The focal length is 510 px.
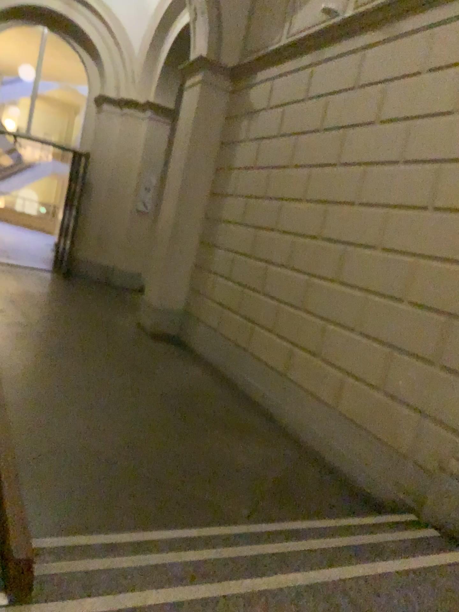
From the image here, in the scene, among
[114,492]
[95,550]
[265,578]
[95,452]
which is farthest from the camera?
[95,452]

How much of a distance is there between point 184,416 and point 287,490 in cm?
107

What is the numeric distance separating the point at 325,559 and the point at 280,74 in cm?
413

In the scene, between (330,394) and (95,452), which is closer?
(95,452)

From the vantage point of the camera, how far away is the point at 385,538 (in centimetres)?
211

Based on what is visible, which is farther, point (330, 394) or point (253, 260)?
point (253, 260)

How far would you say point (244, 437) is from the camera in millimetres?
3613

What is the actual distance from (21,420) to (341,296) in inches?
86.7

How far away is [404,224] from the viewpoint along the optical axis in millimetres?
3125

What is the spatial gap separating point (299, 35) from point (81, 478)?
3963mm

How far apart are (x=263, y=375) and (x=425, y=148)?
216 cm

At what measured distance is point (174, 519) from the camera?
2363 mm

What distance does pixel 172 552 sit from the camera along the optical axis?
1.79m

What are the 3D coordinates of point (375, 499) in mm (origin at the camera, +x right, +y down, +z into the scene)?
(836, 1142, 2930)

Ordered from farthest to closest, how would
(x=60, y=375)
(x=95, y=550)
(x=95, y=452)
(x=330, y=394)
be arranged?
(x=60, y=375)
(x=330, y=394)
(x=95, y=452)
(x=95, y=550)

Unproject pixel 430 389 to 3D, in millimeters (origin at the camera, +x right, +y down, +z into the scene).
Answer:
(1089, 488, 2777)

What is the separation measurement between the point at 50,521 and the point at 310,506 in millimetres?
1375

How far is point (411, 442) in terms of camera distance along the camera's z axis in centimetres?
284

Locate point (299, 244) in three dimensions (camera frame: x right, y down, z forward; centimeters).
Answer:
(56, -44, 409)

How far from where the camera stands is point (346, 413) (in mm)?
3357

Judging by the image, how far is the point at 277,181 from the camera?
4523 mm

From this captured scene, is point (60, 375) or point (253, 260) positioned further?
point (253, 260)

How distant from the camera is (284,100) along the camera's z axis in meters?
4.59
